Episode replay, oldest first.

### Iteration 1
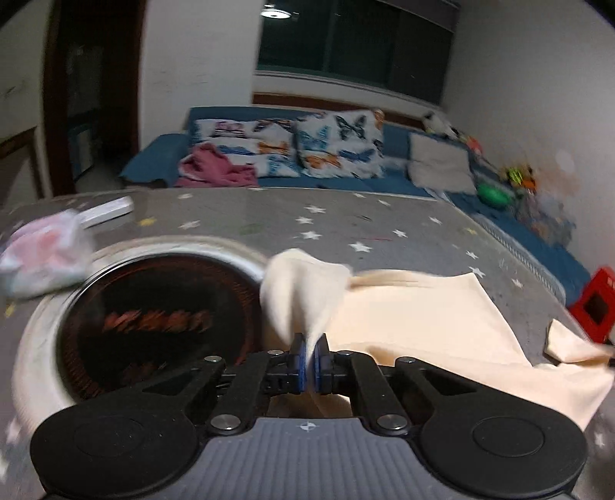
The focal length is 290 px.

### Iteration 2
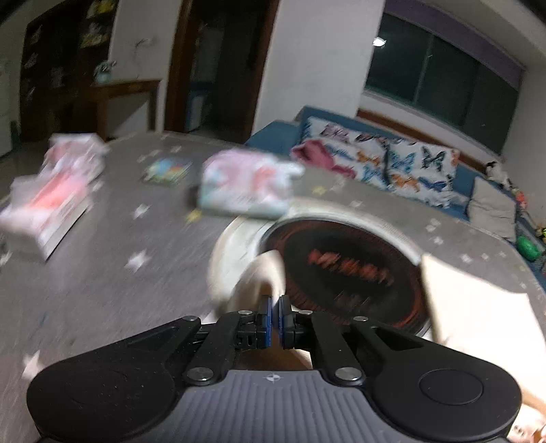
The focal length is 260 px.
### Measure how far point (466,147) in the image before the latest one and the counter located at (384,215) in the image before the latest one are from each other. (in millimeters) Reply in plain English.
Roughly 2124 millimetres in a straight line.

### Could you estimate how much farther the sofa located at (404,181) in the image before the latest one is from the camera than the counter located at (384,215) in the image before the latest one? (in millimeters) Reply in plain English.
The sofa located at (404,181) in the image before the latest one is 1357 millimetres farther back.

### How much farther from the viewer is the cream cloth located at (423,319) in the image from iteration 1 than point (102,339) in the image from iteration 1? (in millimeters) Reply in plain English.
Around 66 millimetres deeper.

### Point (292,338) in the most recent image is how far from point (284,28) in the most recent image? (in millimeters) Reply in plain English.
Straight line: 2057 millimetres.

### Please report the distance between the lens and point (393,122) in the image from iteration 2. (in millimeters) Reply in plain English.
I'd say 1853 millimetres.

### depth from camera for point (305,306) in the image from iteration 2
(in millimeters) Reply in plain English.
Roughly 233 millimetres from the viewpoint.

